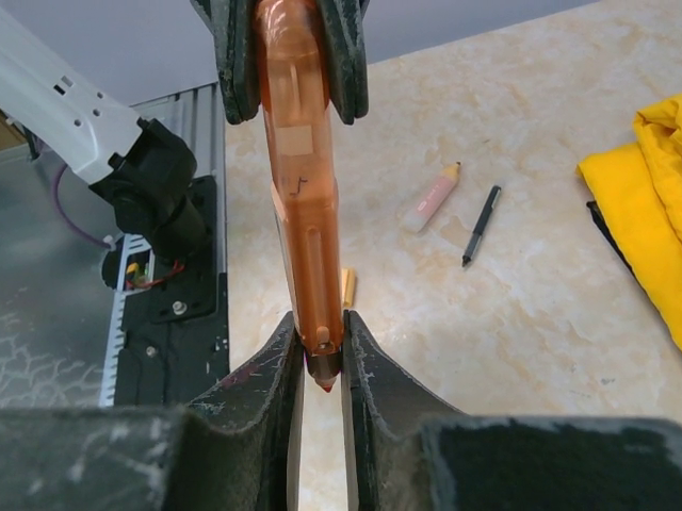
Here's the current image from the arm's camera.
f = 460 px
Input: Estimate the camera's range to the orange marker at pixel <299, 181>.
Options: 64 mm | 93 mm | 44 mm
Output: 93 mm
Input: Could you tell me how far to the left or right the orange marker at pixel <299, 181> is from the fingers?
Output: left: 4 mm
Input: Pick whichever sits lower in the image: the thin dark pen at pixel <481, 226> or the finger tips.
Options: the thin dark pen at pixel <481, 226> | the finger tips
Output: the finger tips
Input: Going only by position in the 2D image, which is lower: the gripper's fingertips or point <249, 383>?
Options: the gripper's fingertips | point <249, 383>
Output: point <249, 383>
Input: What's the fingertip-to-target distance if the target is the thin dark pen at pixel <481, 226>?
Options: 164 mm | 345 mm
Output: 345 mm
